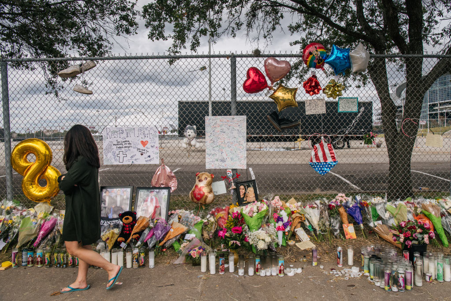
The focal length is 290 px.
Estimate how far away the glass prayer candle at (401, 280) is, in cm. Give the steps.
Endpoints: (400, 265), (401, 291)
True span ≈ 24.2 cm
Span in pixels = √((401 - 400)² + (291 - 265)²) = 26 px
Depth = focal length · true span / span in pixels = 290 · 24.2 / 26 = 269.9 cm
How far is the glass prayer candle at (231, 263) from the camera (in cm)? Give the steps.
Endpoints: (231, 251), (231, 272)
True span ≈ 21.7 cm
Span in pixels = 272 - 251 = 21 px
Depth = focal length · true span / span in pixels = 290 · 21.7 / 21 = 299.7 cm
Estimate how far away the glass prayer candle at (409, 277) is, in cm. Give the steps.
Endpoints: (409, 264), (409, 290)
True span ≈ 24.1 cm
Span in pixels = 290 - 264 = 26 px
Depth = focal length · true span / span in pixels = 290 · 24.1 / 26 = 268.8 cm
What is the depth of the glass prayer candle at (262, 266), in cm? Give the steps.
Endpoints: (262, 255), (262, 276)
True span ≈ 21.1 cm
Span in pixels = 276 - 255 = 21 px
Depth = focal length · true span / span in pixels = 290 · 21.1 / 21 = 291.4 cm
